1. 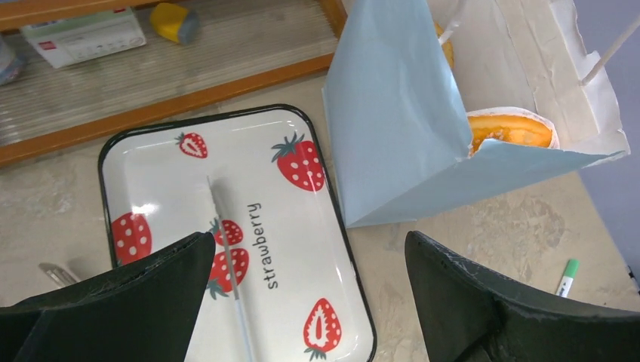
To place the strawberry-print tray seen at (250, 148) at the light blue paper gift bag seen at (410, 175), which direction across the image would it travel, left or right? right
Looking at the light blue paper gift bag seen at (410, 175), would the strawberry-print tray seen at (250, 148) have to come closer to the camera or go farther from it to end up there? closer
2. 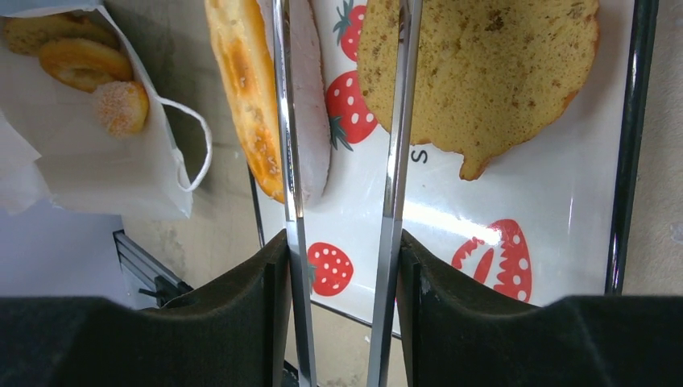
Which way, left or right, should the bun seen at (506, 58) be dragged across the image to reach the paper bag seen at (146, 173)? left
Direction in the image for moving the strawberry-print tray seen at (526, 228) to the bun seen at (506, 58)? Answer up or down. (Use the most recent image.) up
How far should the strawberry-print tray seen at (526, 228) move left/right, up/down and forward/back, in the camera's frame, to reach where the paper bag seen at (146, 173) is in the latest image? left by 33.2 cm, up by 4.5 cm, forward by 22.8 cm
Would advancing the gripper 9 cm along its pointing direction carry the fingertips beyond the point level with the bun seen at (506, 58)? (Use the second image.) yes
